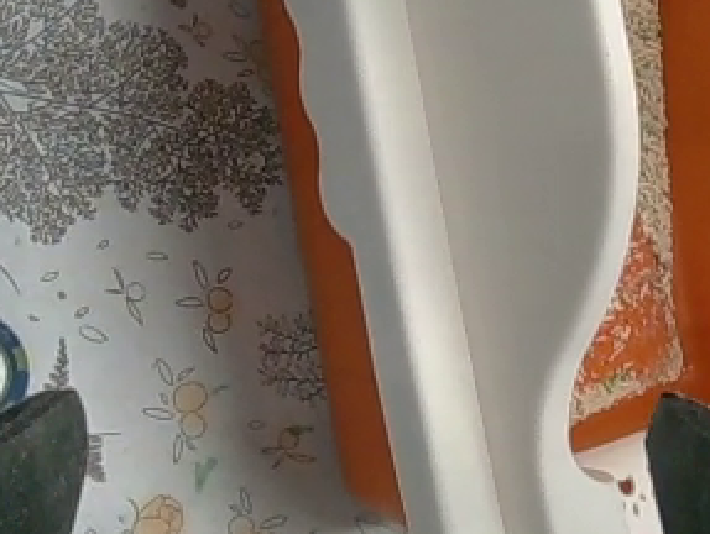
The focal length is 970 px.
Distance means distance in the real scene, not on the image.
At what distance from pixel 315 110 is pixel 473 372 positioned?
0.09m

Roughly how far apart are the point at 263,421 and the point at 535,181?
15.4 centimetres

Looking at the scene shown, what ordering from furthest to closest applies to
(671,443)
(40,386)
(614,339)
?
1. (614,339)
2. (40,386)
3. (671,443)

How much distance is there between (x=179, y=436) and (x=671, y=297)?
26.5 centimetres

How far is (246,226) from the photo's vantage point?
1.181 ft

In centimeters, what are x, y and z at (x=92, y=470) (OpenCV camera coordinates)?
(-8.6, 6.7, 31.9)

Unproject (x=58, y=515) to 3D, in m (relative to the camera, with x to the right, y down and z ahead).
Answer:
(-0.043, 0.036, 0.140)

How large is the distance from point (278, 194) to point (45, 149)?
0.09 metres

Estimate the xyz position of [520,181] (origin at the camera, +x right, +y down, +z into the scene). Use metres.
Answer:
(0.044, -0.022, 0.255)

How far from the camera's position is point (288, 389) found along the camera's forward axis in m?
0.36

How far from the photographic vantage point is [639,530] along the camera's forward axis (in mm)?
303

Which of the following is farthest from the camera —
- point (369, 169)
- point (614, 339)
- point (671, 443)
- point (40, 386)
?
point (614, 339)

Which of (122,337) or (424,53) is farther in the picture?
(122,337)

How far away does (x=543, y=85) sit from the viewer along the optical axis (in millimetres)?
243

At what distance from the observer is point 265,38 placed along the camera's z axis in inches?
14.67

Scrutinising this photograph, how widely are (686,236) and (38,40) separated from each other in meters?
0.32

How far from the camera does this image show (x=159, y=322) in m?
0.34

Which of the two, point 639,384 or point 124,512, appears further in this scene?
point 639,384

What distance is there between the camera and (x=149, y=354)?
33.4 centimetres

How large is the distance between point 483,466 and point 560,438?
2.3cm

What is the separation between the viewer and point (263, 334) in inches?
14.16

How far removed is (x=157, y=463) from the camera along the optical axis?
0.33m

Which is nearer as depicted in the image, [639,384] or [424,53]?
[424,53]
